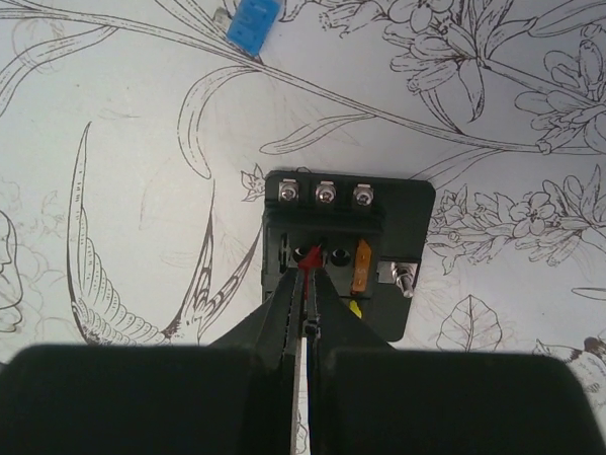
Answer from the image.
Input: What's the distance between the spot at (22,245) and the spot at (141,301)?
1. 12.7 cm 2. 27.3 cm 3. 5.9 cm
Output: 3. 5.9 cm
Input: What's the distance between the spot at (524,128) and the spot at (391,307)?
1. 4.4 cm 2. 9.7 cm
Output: 2. 9.7 cm
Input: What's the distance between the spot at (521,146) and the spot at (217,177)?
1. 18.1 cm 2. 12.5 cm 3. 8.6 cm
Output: 2. 12.5 cm
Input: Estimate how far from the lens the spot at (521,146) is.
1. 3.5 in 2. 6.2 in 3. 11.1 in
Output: 2. 6.2 in
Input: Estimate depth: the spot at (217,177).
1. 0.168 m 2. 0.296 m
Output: 1. 0.168 m
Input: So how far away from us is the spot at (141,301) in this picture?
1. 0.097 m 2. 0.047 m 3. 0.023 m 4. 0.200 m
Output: 4. 0.200 m
